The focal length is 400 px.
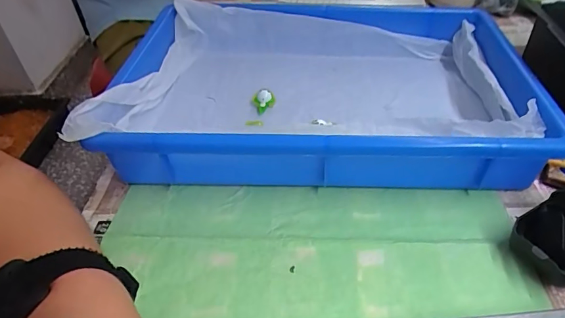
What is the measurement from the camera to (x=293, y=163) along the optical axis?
0.972ft

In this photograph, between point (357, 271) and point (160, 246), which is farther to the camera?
point (160, 246)

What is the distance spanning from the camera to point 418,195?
0.312 m

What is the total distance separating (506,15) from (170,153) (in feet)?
1.472

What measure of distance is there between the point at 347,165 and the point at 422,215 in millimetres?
69

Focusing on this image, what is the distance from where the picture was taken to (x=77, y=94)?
2.137 m

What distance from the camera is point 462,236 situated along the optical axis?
27.8 cm

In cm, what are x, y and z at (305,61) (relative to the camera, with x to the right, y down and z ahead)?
(2.8, -11.6, 47.2)

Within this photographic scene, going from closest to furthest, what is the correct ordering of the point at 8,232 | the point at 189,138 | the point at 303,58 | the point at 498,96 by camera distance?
1. the point at 8,232
2. the point at 189,138
3. the point at 498,96
4. the point at 303,58

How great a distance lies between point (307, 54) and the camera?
47.6cm

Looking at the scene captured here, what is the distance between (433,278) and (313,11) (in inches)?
13.24

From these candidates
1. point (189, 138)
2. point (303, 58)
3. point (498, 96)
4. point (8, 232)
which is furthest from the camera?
point (303, 58)

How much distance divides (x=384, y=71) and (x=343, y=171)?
0.645 feet

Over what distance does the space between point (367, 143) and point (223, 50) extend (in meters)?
0.283

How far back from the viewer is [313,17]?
454 millimetres

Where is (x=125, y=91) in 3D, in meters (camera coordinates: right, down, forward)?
(-0.132, -0.057, 0.348)

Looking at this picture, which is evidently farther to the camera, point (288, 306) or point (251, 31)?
point (251, 31)

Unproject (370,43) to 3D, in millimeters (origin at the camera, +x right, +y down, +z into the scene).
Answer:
(106, -139, 470)

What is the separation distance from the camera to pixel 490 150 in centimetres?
26.3

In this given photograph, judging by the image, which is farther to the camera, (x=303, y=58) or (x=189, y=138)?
(x=303, y=58)

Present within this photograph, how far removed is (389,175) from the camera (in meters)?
0.305

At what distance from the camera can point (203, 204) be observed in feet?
1.058

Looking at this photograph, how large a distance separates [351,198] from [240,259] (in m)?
0.099
